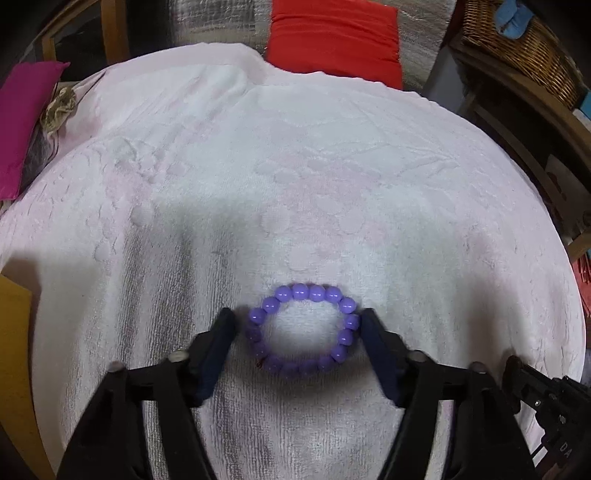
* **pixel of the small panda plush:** not in this picture
* **pixel of the towel:** (295, 166)
* **depth at the spot at pixel (367, 78):** 45.7 centimeters
* **camera depth of the spot at pixel (377, 266):** 13.7 centimeters
